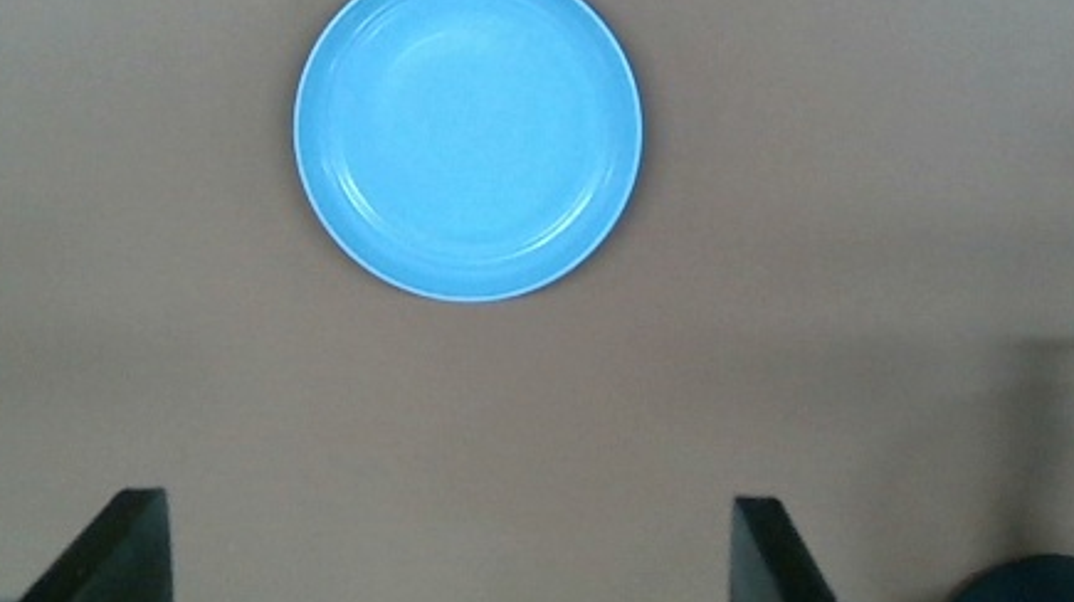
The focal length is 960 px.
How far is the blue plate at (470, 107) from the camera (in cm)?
55.7
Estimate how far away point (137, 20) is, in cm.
56.1
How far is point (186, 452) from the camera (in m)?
0.61
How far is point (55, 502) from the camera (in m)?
0.61
